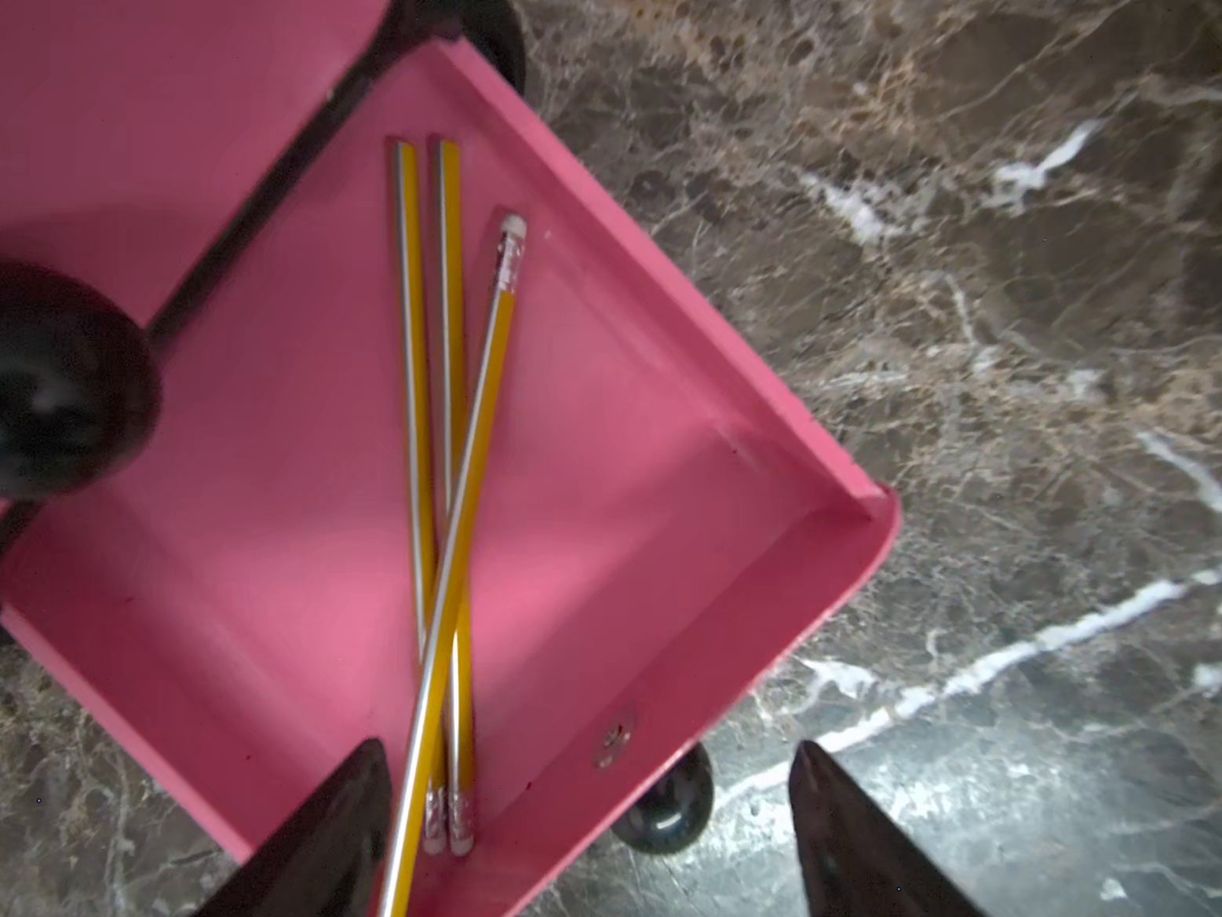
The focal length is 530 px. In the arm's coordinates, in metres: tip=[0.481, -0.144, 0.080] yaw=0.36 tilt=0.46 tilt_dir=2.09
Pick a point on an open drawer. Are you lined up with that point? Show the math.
Open drawer: at (239, 504)
Going straight down, the gripper lands at: (602, 652)
Offset right in the picture ≈ -0.109 m
Offset up in the picture ≈ 0.041 m
Picture right, in the arm's axes = (cos(yaw), sin(yaw)) = (cos(0.36), sin(0.36)) = (0.936, 0.352)
Picture up, in the arm's axes = (-sin(yaw), cos(yaw)) = (-0.352, 0.936)
Move = offset right × picture right + offset up × picture up = -0.109 × (0.936, 0.352) + 0.041 × (-0.352, 0.936) = (-0.116, 0.000) m
Target = tip + move = (0.481, -0.144) + (-0.116, 0.000) = (0.365, -0.144) m
Length of the move = √((-0.116)² + 0.000²) = 0.116 m
Lined up (within 0.02 m)? 0.116 ≥ 0.02, so no
